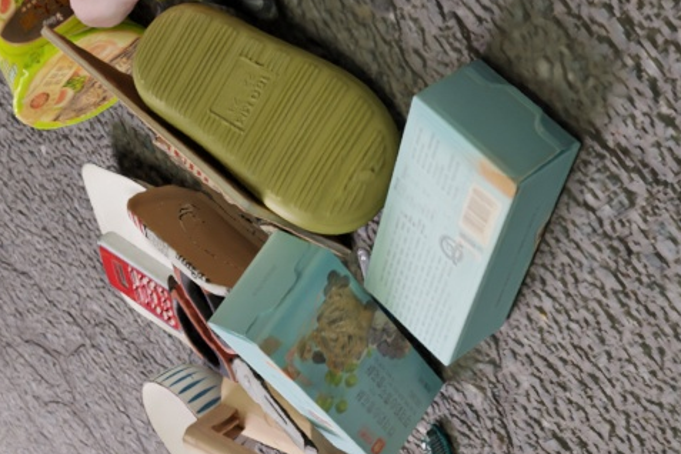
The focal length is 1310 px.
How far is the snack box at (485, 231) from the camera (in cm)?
72.0
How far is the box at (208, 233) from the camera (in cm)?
93.2
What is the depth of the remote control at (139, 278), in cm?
107.0
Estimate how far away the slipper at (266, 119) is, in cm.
80.5
